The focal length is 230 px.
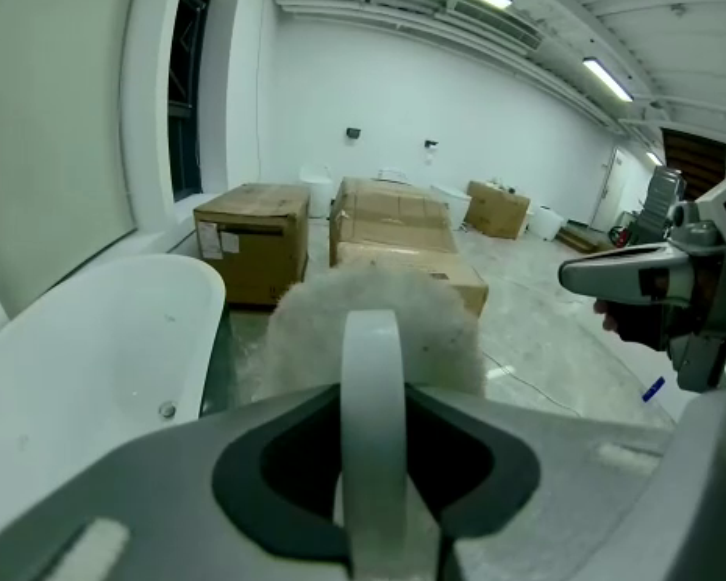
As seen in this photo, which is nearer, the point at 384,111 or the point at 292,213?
the point at 292,213

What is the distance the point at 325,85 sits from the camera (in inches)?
84.12

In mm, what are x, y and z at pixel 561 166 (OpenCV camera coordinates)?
(3447, -2087, 3033)

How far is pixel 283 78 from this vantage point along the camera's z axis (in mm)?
2003

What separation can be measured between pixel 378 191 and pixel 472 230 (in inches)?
94.16

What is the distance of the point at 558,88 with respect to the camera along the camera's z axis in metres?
2.082

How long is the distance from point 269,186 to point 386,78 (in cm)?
222.2

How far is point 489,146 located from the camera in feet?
9.070

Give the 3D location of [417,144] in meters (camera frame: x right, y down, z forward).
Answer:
(0.708, -1.878, 2.675)

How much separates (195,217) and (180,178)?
0.942m

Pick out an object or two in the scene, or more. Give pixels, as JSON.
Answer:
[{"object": "white handle", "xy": [373, 428]}]

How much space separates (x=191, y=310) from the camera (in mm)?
579

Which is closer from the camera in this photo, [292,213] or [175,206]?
[292,213]

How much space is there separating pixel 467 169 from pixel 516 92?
1409 millimetres

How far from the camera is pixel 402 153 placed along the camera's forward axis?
272.5cm

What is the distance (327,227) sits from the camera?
7.643 ft

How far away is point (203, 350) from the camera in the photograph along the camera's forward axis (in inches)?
13.03

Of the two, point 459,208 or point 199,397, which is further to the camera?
point 459,208
